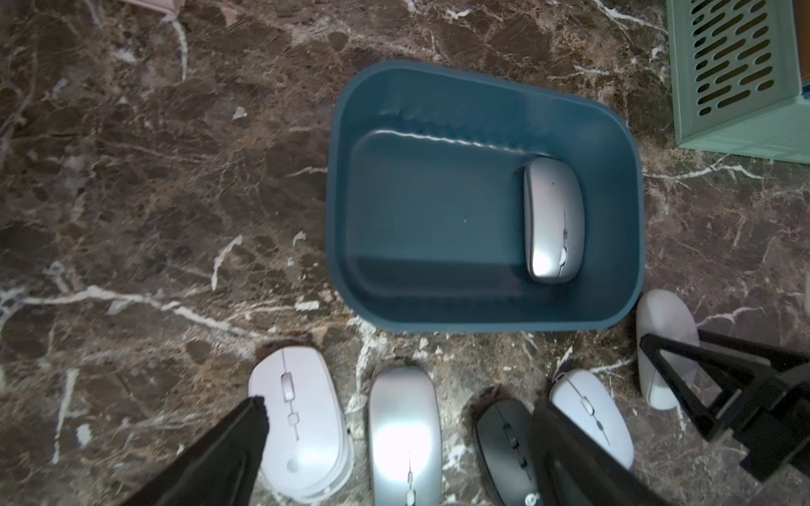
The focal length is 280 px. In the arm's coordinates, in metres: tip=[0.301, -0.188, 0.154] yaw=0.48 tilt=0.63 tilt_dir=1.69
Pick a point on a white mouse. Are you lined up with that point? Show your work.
White mouse: pixel (580, 397)
Spot straight below the gripper: (351, 339)
Offset right in the image ~ 0.203 m
Offset up in the image ~ -0.053 m
Image right, in the arm's axes = (cos(yaw), sin(yaw)) = (cos(0.48), sin(0.48)) = (0.887, 0.462)
Image up, in the arm's axes = (-sin(yaw), cos(yaw)) = (-0.462, 0.887)
Move = offset right * image right + offset up * image up = 0.203 * (0.887, 0.462) + (-0.053) * (-0.462, 0.887) = (0.205, 0.047) m
Goal = tip + move = (0.301, -0.188) + (0.205, 0.047) = (0.506, -0.141) m
Length of the move = sqrt(0.205**2 + 0.047**2) = 0.210 m
Lined up (within 0.02 m)? 0.210 >= 0.02, so no
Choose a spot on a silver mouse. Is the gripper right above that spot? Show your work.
Silver mouse: pixel (552, 194)
Spot straight below the gripper: (351, 339)
Offset right in the image ~ 0.172 m
Offset up in the image ~ 0.116 m
Image right, in the arm's axes = (cos(yaw), sin(yaw)) = (cos(0.48), sin(0.48)) = (0.887, 0.462)
Image up, in the arm's axes = (-sin(yaw), cos(yaw)) = (-0.462, 0.887)
Move = offset right * image right + offset up * image up = 0.172 * (0.887, 0.462) + 0.116 * (-0.462, 0.887) = (0.099, 0.182) m
Goal = tip + move = (0.301, -0.188) + (0.099, 0.182) = (0.400, -0.006) m
Length of the move = sqrt(0.099**2 + 0.182**2) = 0.207 m
Lined up (within 0.02 m)? 0.207 >= 0.02, so no
